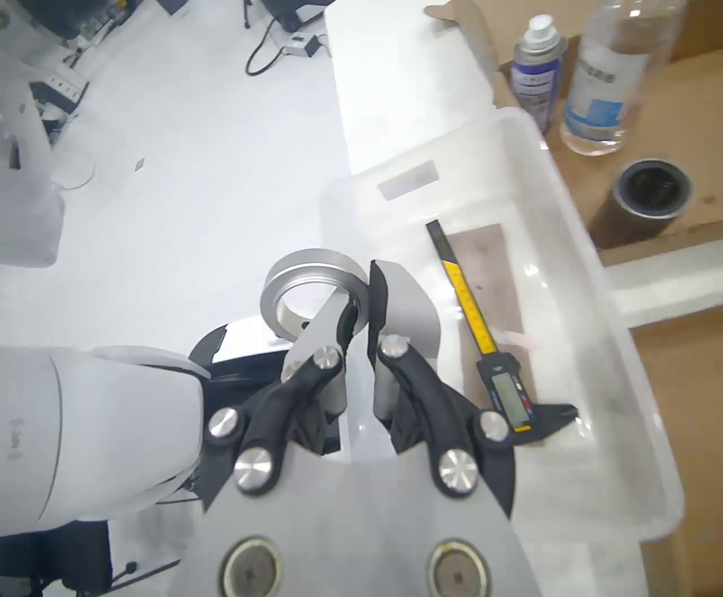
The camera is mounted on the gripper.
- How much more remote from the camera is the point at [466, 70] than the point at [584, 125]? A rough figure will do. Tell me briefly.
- 13 cm, approximately.
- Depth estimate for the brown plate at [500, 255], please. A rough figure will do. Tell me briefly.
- Depth: 28 cm.
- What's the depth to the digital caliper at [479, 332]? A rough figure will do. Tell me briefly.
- The camera is 26 cm from the digital caliper at [479, 332].
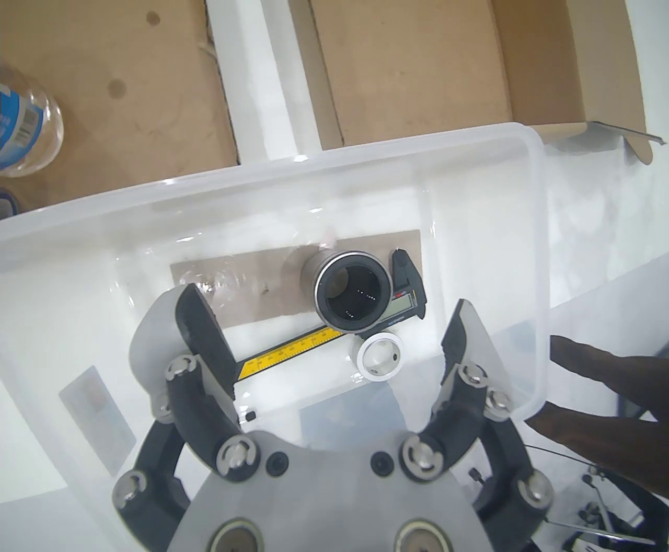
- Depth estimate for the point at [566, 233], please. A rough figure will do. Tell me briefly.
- Depth: 28 cm.
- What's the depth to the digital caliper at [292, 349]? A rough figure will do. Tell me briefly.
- The camera is 22 cm from the digital caliper at [292, 349].
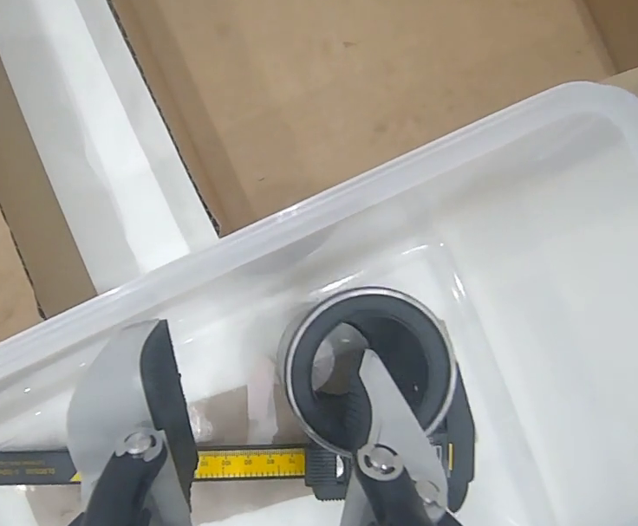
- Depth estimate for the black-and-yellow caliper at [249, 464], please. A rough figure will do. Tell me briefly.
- Depth: 16 cm.
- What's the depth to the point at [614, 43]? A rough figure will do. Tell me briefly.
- The camera is 23 cm from the point at [614, 43].
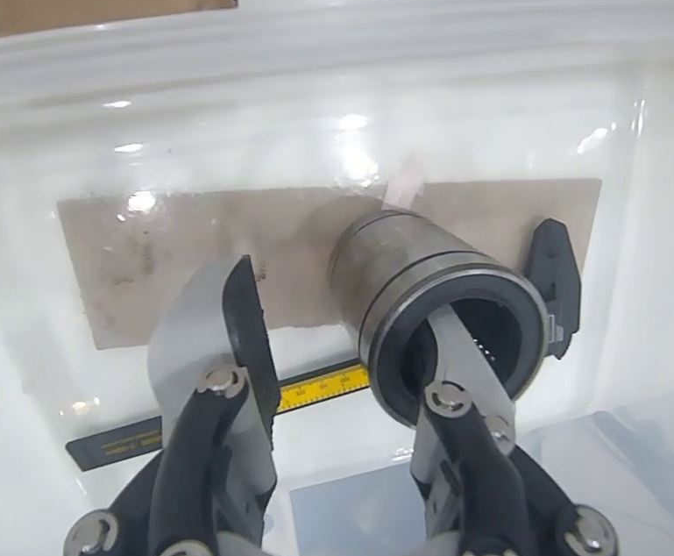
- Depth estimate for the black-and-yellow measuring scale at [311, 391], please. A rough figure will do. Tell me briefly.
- Depth: 18 cm.
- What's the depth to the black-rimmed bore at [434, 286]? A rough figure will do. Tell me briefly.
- The camera is 11 cm from the black-rimmed bore at [434, 286].
